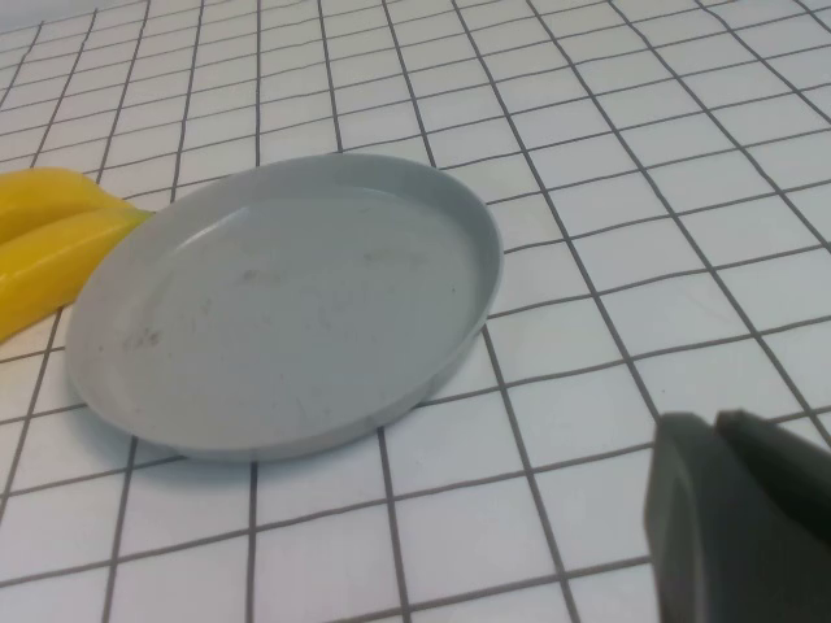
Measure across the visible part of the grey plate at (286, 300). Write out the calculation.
True size: about 18.8 cm
Edge pixels: (68, 374), (501, 247)
Size in the image = sqrt((501 - 68)^2 + (374 - 247)^2) = 451 px
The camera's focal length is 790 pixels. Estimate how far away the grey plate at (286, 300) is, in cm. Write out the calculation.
Depth = focal length * true size / size in the image = 790 * 18.8 / 451 = 32.9 cm
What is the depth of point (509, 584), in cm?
24.5
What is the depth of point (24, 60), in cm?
65.7
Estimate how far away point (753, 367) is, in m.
0.290
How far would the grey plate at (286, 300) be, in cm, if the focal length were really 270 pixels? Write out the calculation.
Depth = focal length * true size / size in the image = 270 * 18.8 / 451 = 11.3 cm
